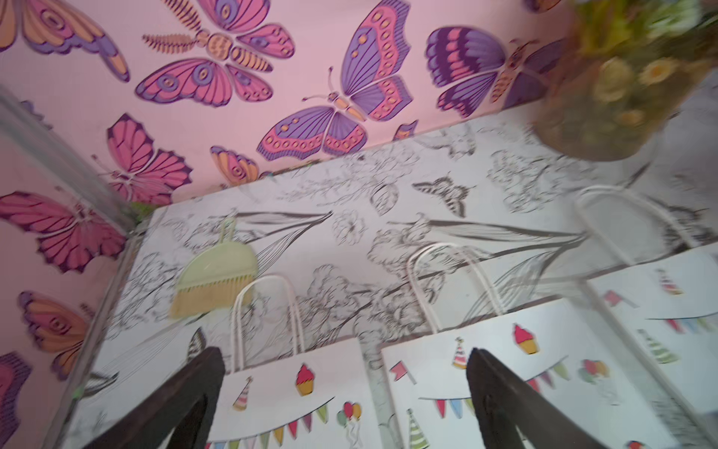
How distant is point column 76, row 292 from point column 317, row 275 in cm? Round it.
39 centimeters
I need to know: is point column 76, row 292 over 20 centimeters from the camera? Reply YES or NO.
YES
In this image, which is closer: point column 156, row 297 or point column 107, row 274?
Point column 156, row 297
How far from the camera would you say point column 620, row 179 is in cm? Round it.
36 centimeters
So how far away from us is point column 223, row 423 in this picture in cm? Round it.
25 centimeters
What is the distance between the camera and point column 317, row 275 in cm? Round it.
34 centimeters
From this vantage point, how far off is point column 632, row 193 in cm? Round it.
34 centimeters
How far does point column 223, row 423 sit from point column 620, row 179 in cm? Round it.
58 centimeters
